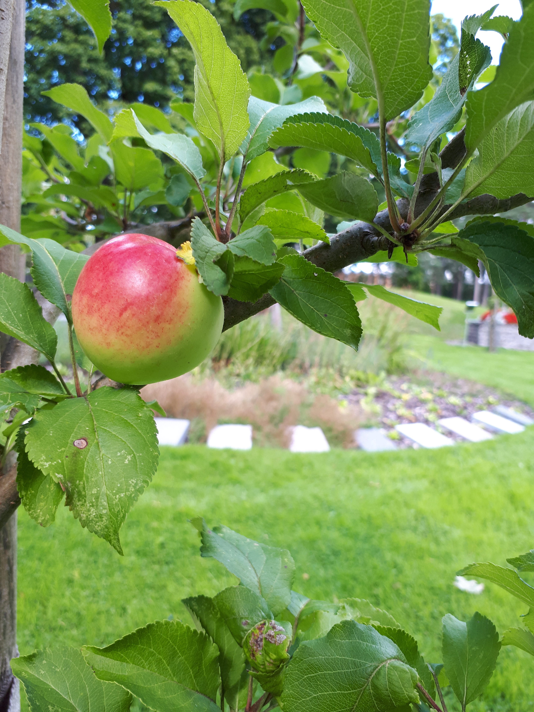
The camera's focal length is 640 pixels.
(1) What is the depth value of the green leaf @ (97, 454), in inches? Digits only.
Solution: 11.9
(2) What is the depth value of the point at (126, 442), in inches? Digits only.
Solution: 12.0
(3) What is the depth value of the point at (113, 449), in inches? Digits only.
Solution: 11.9
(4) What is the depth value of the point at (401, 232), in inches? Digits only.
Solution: 13.1
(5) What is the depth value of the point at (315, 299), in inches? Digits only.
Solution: 12.8
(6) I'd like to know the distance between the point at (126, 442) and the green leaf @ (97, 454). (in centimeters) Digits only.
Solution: 1.4
